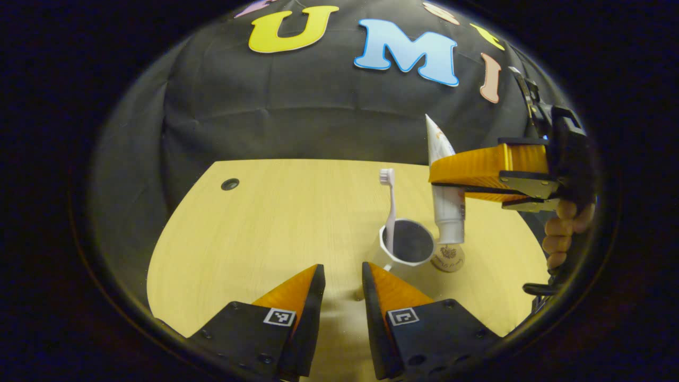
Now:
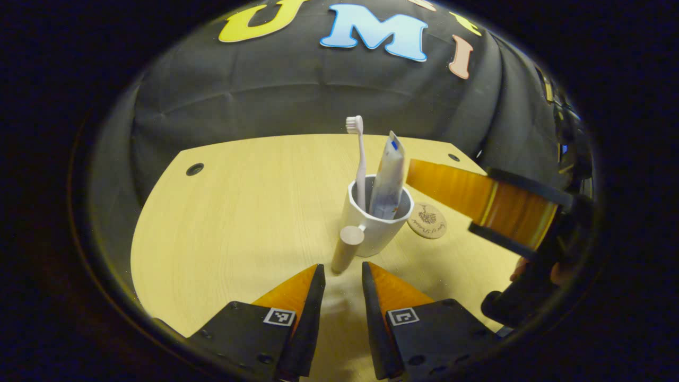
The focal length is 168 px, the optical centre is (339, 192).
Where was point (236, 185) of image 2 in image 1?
[271, 208]
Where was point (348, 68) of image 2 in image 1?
[383, 93]
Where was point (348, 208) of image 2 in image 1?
[378, 247]
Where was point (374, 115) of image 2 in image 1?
[407, 142]
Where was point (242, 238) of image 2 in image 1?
[274, 260]
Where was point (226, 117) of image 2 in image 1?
[262, 134]
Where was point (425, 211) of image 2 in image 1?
[447, 247]
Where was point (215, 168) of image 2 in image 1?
[250, 186]
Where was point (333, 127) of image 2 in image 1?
[367, 154]
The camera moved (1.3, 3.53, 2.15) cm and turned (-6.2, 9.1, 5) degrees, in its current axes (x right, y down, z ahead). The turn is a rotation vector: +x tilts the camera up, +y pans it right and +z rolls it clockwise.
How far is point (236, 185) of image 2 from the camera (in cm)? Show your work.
Same point in image 1: (271, 208)
Lens distortion: too large to triangulate
Depth ≈ 31.5 cm
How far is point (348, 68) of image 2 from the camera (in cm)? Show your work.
Same point in image 1: (383, 93)
Lens distortion: too large to triangulate
Depth ≈ 43.2 cm
